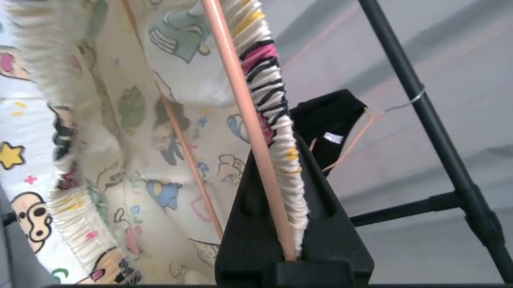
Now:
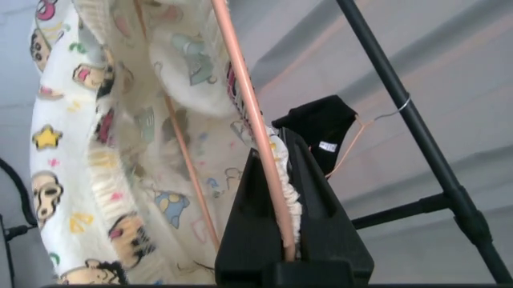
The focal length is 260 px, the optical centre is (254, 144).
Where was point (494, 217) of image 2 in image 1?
[506, 215]
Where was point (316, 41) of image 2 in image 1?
[326, 28]
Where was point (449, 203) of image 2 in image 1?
[460, 202]
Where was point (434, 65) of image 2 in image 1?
[449, 55]
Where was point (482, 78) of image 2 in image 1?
[502, 69]
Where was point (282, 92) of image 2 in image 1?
[289, 81]
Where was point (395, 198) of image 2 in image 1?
[402, 192]
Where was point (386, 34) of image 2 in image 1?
[400, 22]
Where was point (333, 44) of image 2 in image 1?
[344, 31]
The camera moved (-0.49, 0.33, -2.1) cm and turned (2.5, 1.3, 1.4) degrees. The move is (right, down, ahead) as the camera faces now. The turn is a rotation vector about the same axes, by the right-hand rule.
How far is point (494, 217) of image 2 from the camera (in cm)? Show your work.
Match in image 1: (506, 215)
Lens distortion: small
Corrected for the turn = (506, 215) rotated by (-2.5, -1.3, -1.4) degrees = (500, 220)
Parallax in x = 500 - 494 = 6 px, too small to triangulate
Depth ~ 85.2 cm
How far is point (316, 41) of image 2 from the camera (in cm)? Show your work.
Match in image 1: (326, 28)
Lens distortion: small
Corrected for the turn = (326, 28) rotated by (-2.5, -1.3, -1.4) degrees = (316, 40)
Parallax in y = 40 - 41 = -1 px, too small to triangulate
Depth ~ 128.8 cm
